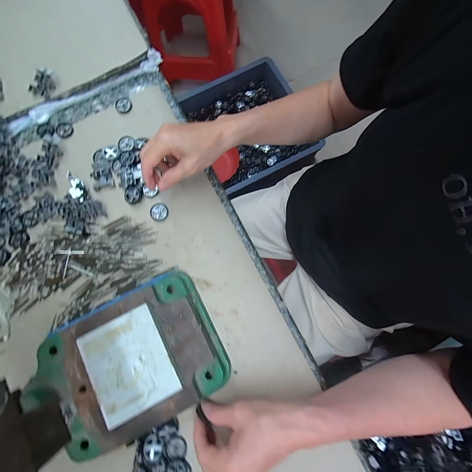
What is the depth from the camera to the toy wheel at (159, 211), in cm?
34.9
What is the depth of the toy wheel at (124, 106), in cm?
38.2
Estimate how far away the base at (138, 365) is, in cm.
28.9
